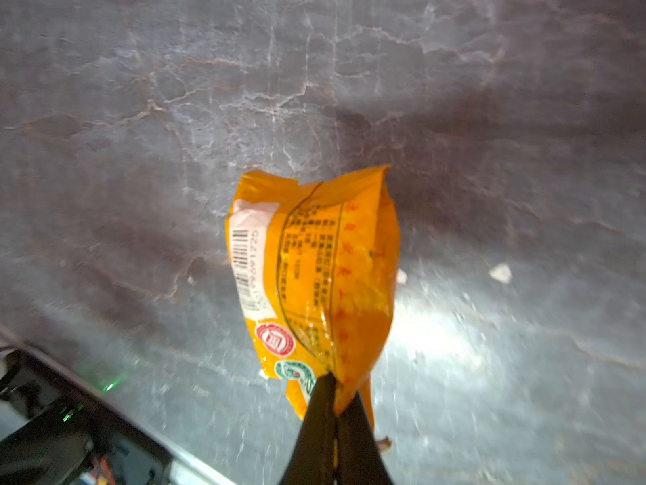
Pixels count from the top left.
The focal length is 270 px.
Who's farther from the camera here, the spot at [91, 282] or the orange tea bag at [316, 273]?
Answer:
the spot at [91, 282]
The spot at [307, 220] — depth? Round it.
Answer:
8 centimeters
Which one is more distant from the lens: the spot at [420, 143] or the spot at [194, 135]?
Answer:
the spot at [194, 135]
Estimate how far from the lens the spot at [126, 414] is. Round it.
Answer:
26 centimeters
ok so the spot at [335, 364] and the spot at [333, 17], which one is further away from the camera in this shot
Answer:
the spot at [333, 17]
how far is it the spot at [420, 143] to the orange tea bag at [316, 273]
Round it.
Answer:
9 centimeters
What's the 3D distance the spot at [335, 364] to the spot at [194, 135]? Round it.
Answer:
16 centimeters
